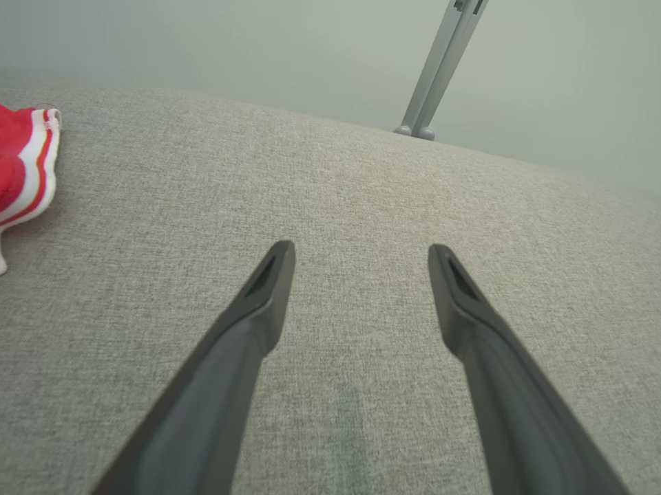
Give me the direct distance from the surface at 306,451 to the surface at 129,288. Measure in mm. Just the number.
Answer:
104
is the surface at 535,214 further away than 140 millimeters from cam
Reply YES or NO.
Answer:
YES.
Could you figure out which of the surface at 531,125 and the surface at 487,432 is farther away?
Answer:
surface at 531,125
